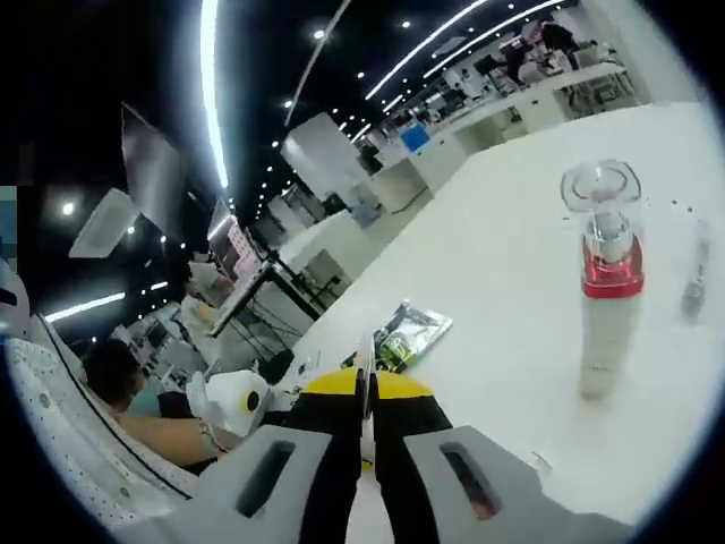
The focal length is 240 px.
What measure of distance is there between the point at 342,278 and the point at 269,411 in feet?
6.607

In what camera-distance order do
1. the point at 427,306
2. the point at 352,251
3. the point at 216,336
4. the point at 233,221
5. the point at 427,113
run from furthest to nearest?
the point at 427,113
the point at 352,251
the point at 233,221
the point at 216,336
the point at 427,306

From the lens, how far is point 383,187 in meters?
3.579

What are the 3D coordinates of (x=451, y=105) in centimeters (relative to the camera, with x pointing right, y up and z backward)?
(189.0, 361.6, -425.9)

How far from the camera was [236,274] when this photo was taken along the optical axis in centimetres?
79.0

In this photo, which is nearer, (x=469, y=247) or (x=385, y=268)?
(x=469, y=247)

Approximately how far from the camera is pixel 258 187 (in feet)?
16.329

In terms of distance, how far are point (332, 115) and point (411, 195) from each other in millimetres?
2981

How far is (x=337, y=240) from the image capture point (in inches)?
82.70

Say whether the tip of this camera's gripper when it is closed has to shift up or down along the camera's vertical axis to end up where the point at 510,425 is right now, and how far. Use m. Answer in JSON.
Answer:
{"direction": "down", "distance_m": 0.082}

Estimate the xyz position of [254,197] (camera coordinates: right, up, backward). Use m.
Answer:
(-2.618, 1.607, -4.972)

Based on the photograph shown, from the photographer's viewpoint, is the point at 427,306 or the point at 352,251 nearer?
the point at 427,306

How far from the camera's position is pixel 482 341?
9.58 inches

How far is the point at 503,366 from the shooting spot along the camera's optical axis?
200 millimetres

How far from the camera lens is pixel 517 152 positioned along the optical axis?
1.949ft

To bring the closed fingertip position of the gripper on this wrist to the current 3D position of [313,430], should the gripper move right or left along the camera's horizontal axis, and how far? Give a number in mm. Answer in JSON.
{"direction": "left", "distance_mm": 29}

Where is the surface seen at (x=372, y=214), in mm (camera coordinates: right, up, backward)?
(94, 991, -4477)

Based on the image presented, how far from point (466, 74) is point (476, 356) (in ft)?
19.019

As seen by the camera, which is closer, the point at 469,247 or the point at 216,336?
the point at 469,247

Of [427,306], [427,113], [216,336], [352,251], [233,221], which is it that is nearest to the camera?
[427,306]

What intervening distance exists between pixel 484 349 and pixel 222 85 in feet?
10.976

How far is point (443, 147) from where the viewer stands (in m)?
2.301

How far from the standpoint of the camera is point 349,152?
471.2cm

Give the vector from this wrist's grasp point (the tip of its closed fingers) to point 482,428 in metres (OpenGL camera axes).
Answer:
(0.093, -0.092, -0.035)

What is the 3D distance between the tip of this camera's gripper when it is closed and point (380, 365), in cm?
20.9

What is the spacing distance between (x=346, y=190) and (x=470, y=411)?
4.848 meters

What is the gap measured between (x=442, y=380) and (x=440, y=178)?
2828 mm
